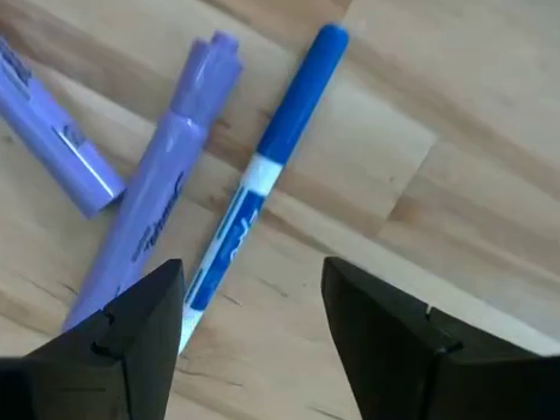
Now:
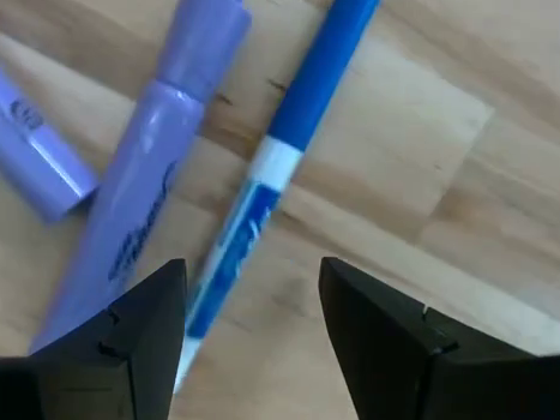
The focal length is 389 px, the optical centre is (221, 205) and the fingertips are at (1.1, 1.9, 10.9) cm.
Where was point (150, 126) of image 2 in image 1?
[166, 145]
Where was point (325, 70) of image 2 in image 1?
[300, 103]
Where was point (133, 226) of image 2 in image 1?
[152, 220]
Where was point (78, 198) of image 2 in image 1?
[111, 198]
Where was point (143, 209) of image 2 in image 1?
[159, 207]
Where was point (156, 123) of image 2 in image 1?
[171, 143]
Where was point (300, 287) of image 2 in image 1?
[281, 271]
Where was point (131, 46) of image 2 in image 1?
[154, 82]
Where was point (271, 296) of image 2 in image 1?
[258, 278]
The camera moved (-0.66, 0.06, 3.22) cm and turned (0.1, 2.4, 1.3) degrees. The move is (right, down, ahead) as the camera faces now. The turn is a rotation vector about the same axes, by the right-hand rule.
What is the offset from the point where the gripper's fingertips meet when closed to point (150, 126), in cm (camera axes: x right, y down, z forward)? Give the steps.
Same point in image 1: (166, 145)
Lens distortion: small
Without the rotation = (166, 145) rotated by (-0.1, -2.4, -1.3) degrees = (148, 147)
Disparity in y = 147 - 126 = 21 px
Pixels from centre = 147 - 205 = -58 px
Depth = (focal length * move down - pixels from centre * move ahead) / disparity = (389 * 0.06 - (-58) * 3.22) / 21 = (23.34 - (-186.76)) / 21 = 210.1 / 21 = 10.0 cm
Right of the camera = (x - centre x) * depth / focal length = (150 - 221) * 10.0 / 389 = -1.8 cm
Down from the camera = (y - centre y) * depth / focal length = (126 - 205) * 10.0 / 389 = -2.0 cm
From the fingertips = (right, down, depth) - fingertips = (-1.8, -2.0, 10.0) - (1.1, 1.9, 10.9) = (-2.9, -3.9, -0.9) cm
Between the fingers? no
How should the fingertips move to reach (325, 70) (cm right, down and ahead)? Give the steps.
Same point in image 1: (300, 103)
Lens distortion: small
Without the rotation = (300, 103) rotated by (-0.1, -2.4, -1.3) degrees = (281, 103)
Disparity in x = 281 - 325 = -44 px
Pixels from centre = 281 - 221 = 60 px
Depth = (focal length * move right - pixels from centre * move ahead) / disparity = (389 * (-0.66) - 60 * 3.22) / (-44) = (-256.74 - 193.2) / (-44) = -449.94 / (-44) = 10.2 cm
Right of the camera = (x - centre x) * depth / focal length = (325 - 221) * 10.2 / 389 = 2.7 cm
Down from the camera = (y - centre y) * depth / focal length = (70 - 205) * 10.2 / 389 = -3.5 cm
From the fingertips = (right, down, depth) - fingertips = (2.7, -3.5, 10.2) - (1.1, 1.9, 10.9) = (1.6, -5.4, -0.7) cm
Between the fingers? no
